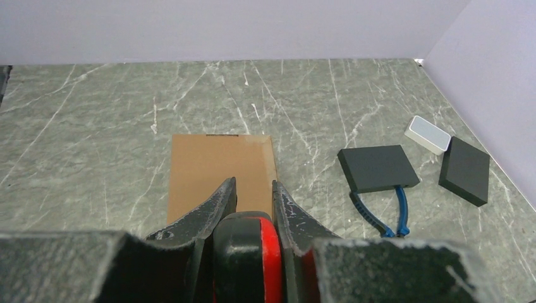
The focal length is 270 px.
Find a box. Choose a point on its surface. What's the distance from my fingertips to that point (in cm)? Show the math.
Where the fingertips would meet: at (256, 185), depth ≈ 14.9 cm
Box: at (213, 158), depth ≈ 47.9 cm
Forward = object depth - fingertip depth = 47.9 - 14.9 = 33.0 cm
Right of the fingertips ≈ -8.8 cm
Down from the fingertips ≈ -0.9 cm
Distance = √(forward² + right² + down²) = √(33.0² + (-8.8)² + (-0.9)²) = 34.2 cm
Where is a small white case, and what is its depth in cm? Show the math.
Position in the image: (423, 132)
Opposite edges: (409, 123), (447, 147)
Span in the image = √((447 - 409)² + (147 - 123)²) = 45 px
Actual span ≈ 10.8 cm
Distance from the camera = focal length × actual span / span in the image = 270 × 10.8 / 45 = 64.8 cm
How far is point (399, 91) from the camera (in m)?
0.794
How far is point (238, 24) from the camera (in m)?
0.654
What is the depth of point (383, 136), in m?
0.681
